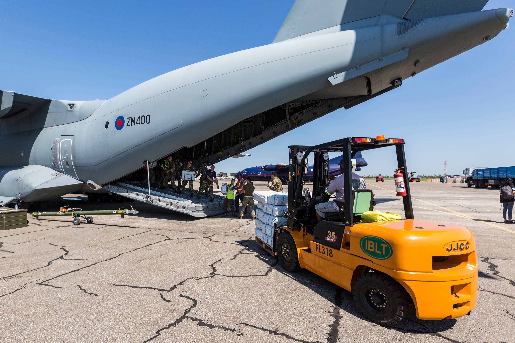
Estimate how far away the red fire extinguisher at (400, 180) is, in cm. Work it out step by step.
Opposite edges: (397, 168), (402, 196)
Actual size ≈ 36.3 cm
Apparent size = √((402 - 397)² + (196 - 168)²) = 28 px
Focal length ≈ 270 px
Depth = focal length · actual size / apparent size = 270 · 36.3 / 28 = 350.0 cm
